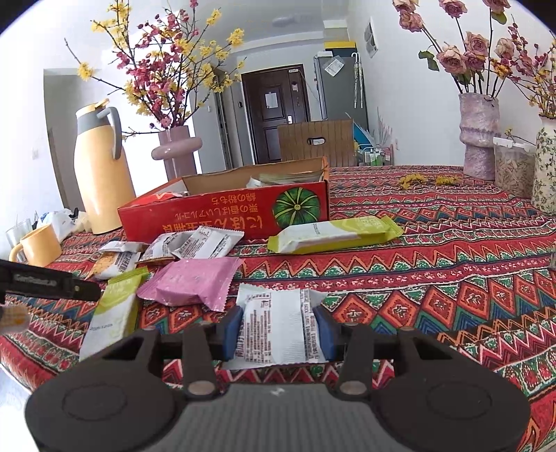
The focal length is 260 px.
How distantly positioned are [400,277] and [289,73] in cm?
500.1

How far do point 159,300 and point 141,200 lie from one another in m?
0.202

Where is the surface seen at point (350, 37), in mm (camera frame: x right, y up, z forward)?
(992, 2967, 2562)

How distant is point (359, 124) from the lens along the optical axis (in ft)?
9.098

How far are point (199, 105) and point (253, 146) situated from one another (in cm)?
435.0

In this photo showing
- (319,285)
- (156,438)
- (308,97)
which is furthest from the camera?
(308,97)

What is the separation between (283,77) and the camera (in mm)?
4017

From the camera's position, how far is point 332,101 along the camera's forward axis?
2705mm

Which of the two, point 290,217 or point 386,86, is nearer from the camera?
point 290,217

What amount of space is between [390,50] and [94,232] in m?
2.051

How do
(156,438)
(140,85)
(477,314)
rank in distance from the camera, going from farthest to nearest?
(140,85) > (477,314) > (156,438)

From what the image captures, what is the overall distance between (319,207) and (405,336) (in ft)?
0.793

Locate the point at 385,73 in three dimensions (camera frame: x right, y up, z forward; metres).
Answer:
(0.871, 1.449, 1.605)

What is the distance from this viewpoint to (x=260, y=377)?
14.6cm

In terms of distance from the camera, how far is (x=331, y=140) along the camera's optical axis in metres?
1.212

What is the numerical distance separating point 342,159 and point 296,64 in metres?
3.797

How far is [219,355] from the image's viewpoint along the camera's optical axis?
89 mm

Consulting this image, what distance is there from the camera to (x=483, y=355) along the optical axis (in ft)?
0.400

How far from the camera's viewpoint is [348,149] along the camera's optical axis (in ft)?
3.941

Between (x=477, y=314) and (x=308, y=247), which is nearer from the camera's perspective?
(x=477, y=314)

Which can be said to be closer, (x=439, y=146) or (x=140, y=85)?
(x=140, y=85)

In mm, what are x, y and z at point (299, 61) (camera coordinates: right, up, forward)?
(376, 3384, 3688)

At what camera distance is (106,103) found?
1.387 ft
